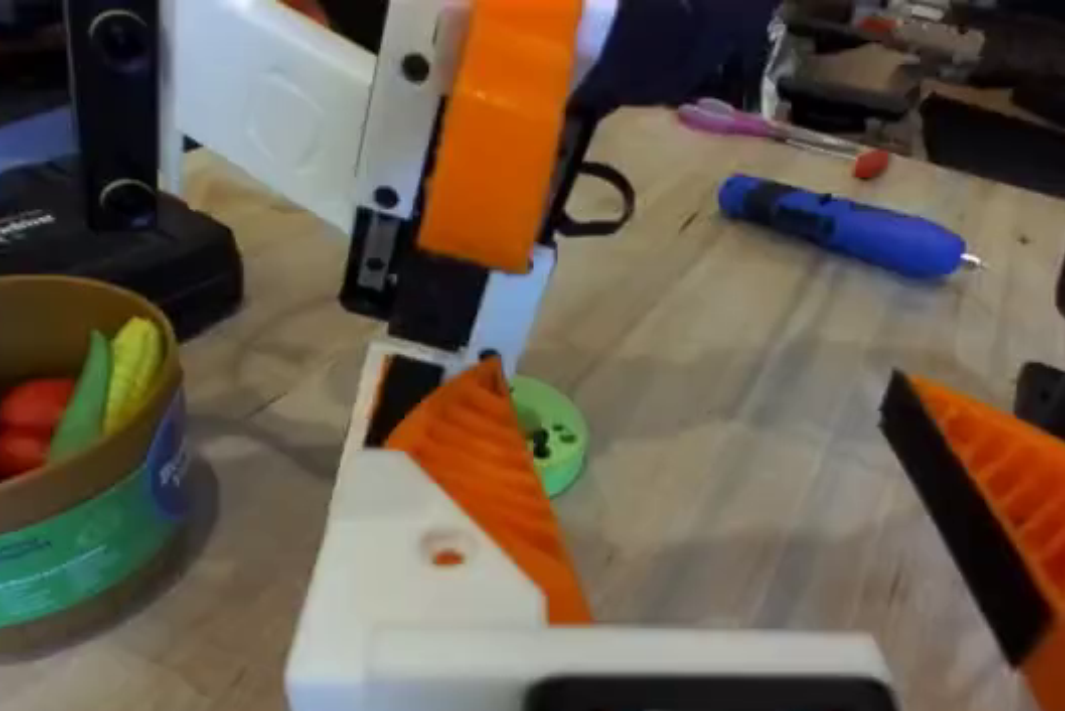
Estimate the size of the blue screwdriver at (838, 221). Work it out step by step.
Real span ≈ 22.8 cm
Edge pixels: (724, 184), (976, 267)
Apparent span = √((976 − 724)² + (267 − 184)²) = 265 px
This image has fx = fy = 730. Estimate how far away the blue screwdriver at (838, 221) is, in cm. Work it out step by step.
Depth = focal length × real span / apparent span = 730 × 22.8 / 265 = 62.8 cm
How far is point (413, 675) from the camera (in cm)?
8.2
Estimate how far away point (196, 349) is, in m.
0.45
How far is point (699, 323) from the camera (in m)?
0.53
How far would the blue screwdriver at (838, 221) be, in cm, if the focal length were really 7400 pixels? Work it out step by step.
Depth = focal length × real span / apparent span = 7400 × 22.8 / 265 = 636.7 cm
